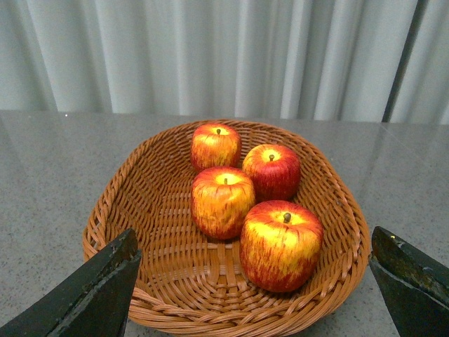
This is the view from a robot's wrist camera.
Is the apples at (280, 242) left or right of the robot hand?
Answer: right
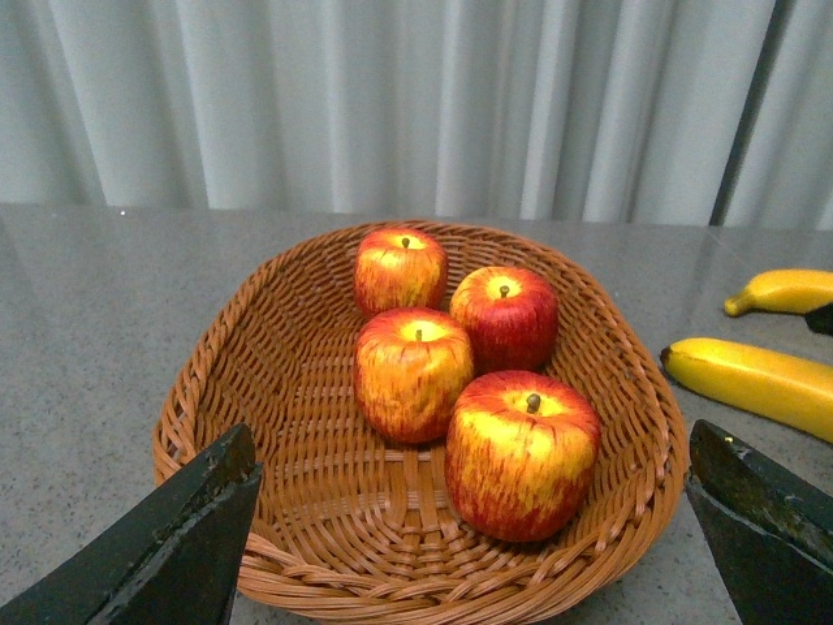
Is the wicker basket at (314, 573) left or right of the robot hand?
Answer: left
